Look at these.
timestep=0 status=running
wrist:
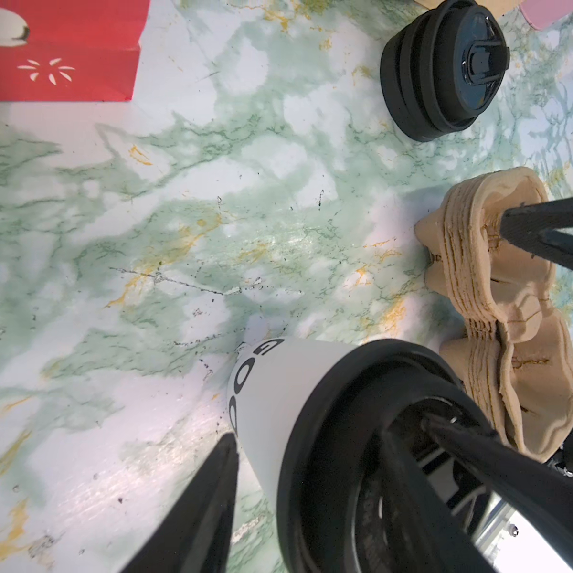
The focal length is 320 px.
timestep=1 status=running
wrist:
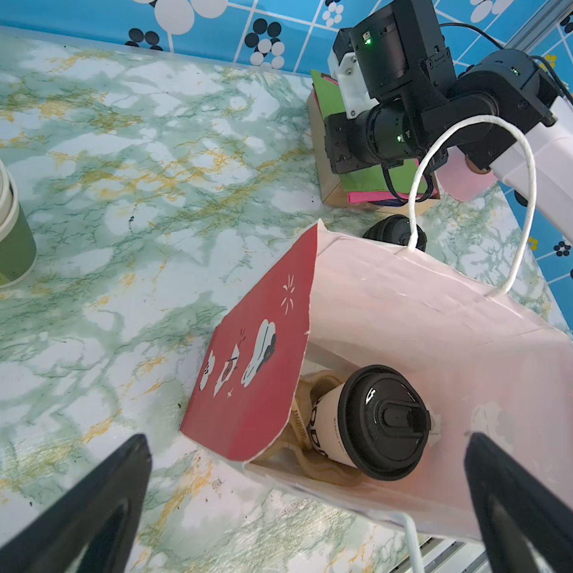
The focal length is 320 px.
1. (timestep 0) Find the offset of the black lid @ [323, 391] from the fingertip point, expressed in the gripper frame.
Right by 0.3 inches, up by 0.2 inches, forward by 0.6 inches.
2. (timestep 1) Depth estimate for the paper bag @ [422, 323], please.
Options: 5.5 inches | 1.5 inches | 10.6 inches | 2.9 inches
10.6 inches
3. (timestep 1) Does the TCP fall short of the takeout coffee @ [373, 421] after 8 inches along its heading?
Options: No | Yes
No
